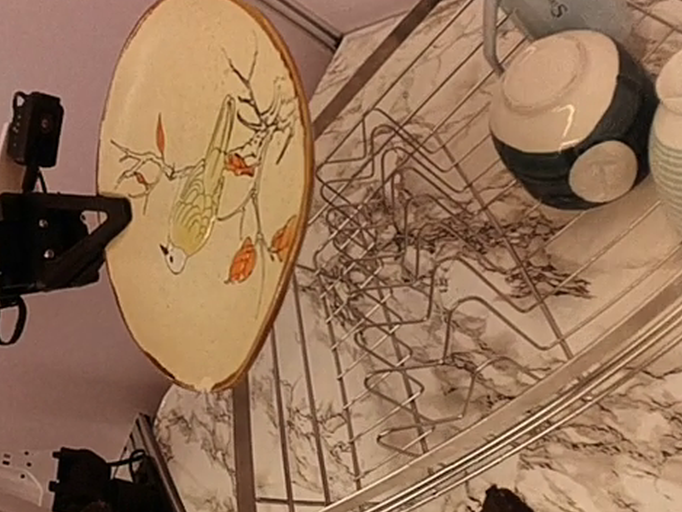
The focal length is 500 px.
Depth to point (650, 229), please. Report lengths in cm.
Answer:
around 26.4cm
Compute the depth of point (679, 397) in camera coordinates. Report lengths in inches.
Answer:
around 8.3in
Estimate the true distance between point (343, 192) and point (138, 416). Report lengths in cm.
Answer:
around 51.4cm
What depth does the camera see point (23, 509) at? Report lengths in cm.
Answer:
around 66.3cm
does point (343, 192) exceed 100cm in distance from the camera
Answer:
no
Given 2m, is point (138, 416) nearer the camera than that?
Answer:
yes
